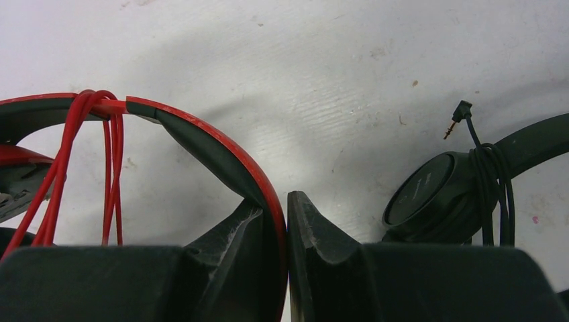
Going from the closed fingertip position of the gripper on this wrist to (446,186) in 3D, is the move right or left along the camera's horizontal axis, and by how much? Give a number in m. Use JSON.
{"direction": "right", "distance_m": 0.096}

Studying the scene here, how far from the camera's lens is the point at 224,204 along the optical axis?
271mm

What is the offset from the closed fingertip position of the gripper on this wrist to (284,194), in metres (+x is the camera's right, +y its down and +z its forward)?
(0.005, 0.011, 0.106)

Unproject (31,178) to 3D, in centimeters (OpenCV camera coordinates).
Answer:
(-13.9, 1.0, 15.9)

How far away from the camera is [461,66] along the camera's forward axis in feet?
0.682

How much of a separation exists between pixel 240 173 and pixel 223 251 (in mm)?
50

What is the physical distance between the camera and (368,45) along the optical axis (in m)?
0.222

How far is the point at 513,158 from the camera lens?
0.501ft

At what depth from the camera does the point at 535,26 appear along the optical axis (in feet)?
0.636

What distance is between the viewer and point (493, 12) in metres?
0.199

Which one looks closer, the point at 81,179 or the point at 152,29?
the point at 152,29

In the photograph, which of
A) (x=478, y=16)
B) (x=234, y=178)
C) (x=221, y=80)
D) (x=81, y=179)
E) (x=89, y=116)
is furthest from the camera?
(x=81, y=179)

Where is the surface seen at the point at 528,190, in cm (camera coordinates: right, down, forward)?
(17.7, 2.2, 20.7)

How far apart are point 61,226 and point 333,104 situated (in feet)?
1.084

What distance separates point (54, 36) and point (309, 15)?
0.265 m

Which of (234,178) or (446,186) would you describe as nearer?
(234,178)

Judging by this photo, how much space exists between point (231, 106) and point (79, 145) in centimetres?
18.1

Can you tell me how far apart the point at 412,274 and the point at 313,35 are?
0.754 feet

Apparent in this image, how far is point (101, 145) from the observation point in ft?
0.981

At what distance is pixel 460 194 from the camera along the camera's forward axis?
0.526 feet

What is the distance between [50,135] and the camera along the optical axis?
0.315m

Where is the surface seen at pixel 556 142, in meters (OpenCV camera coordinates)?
(0.140, -0.009, 0.147)

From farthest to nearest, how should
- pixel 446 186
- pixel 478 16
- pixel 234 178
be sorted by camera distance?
pixel 478 16 > pixel 446 186 > pixel 234 178

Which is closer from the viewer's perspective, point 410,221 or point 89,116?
point 89,116

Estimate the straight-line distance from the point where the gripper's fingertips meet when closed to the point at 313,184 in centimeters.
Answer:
10.2

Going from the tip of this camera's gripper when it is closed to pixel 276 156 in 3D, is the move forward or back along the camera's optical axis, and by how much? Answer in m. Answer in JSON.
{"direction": "forward", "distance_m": 0.103}

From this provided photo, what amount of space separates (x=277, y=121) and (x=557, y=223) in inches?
8.63
